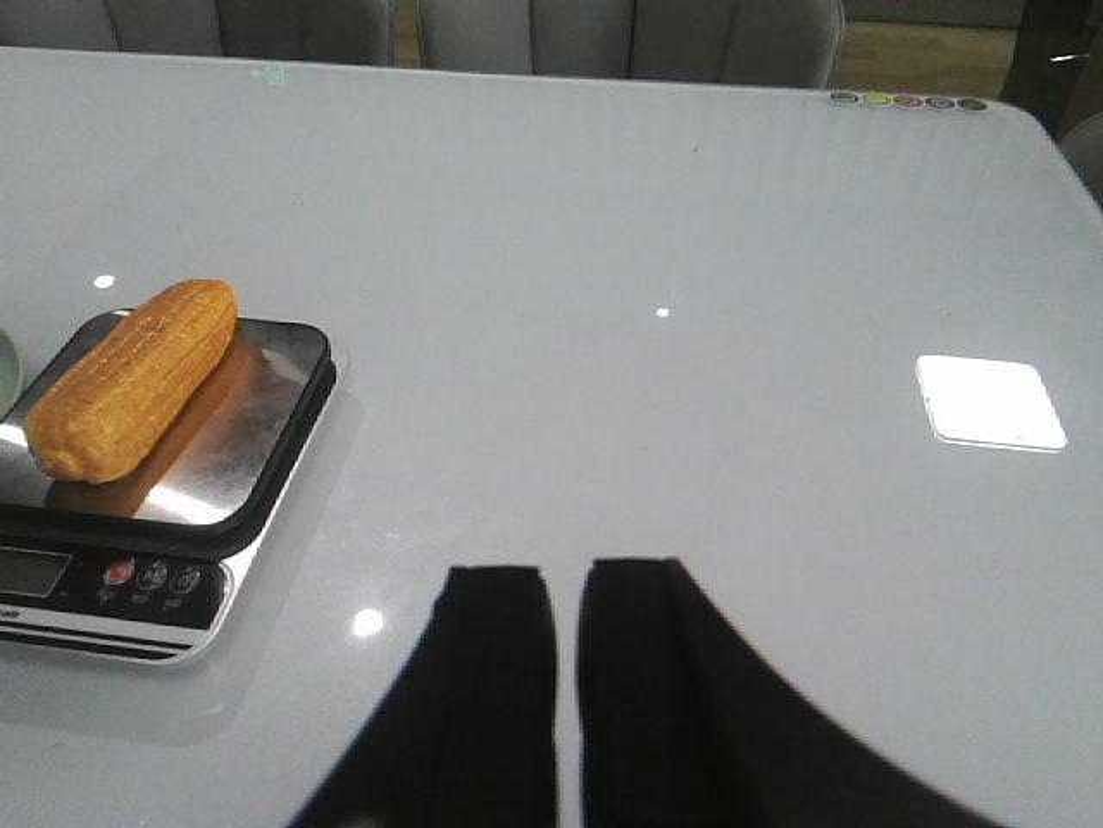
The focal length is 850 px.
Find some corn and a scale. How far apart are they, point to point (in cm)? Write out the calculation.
Corn: pixel (93, 426), depth ≈ 35.8 cm
Scale: pixel (128, 570), depth ≈ 36.4 cm
Offset across the image ≈ 6.2 cm
Depth offset = 36.4 - 35.8 = 0.6 cm
Total distance = sqrt(offset across the image^2 + depth offset^2) = sqrt(6.2^2 + 0.6^2) = 6.2 cm
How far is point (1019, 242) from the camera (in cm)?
59.9
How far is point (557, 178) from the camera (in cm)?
66.9
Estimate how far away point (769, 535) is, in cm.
41.0
